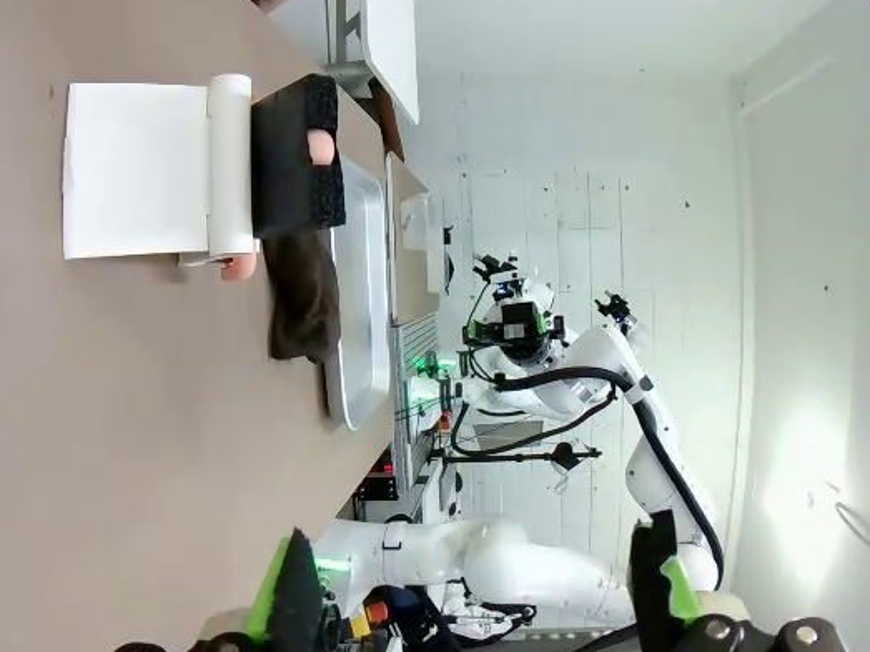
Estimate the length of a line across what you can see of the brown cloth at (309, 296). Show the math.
Real size ≈ 6.9 cm
Endpoints: (274, 299), (339, 294)
Size in the image = √((339 − 274)² + (299 − 294)²) = 65 px
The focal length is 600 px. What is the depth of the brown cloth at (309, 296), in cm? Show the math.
Distance from the camera = focal length × real size ÷ size in the image = 600 × 6.9 ÷ 65 = 63.7 cm
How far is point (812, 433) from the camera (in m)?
2.624
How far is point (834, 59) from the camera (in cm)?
206.5
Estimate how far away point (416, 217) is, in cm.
247.6
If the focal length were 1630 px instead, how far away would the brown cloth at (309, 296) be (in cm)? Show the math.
Distance from the camera = focal length × real size ÷ size in the image = 1630 × 6.9 ÷ 65 = 173.0 cm
